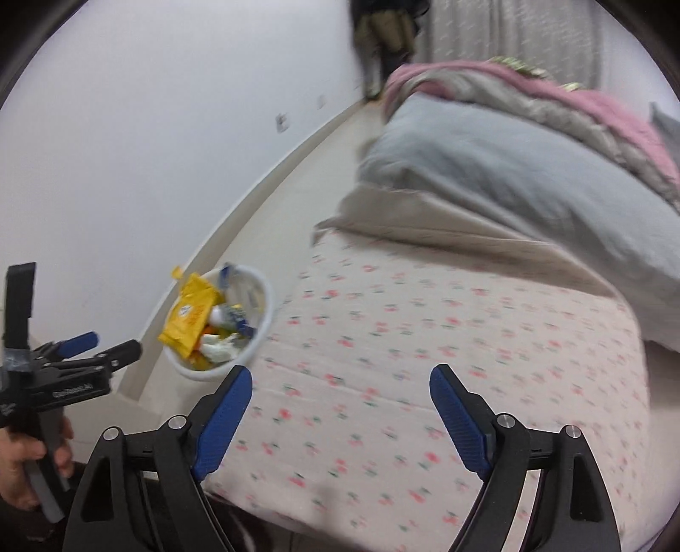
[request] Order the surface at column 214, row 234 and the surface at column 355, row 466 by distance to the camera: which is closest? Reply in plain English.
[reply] Between the surface at column 214, row 234 and the surface at column 355, row 466, the lens is nearest to the surface at column 355, row 466.
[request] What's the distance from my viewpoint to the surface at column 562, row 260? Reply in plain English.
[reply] The distance from the camera to the surface at column 562, row 260 is 0.276 metres.
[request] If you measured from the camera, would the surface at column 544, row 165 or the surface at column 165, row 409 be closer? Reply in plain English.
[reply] Comparing the surface at column 544, row 165 and the surface at column 165, row 409, the smaller distance from the camera belongs to the surface at column 544, row 165.
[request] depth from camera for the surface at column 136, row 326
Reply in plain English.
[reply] The distance from the camera to the surface at column 136, row 326 is 0.573 metres.
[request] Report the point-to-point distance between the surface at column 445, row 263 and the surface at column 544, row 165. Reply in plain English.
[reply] The distance of the surface at column 445, row 263 from the surface at column 544, row 165 is about 0.296 metres.
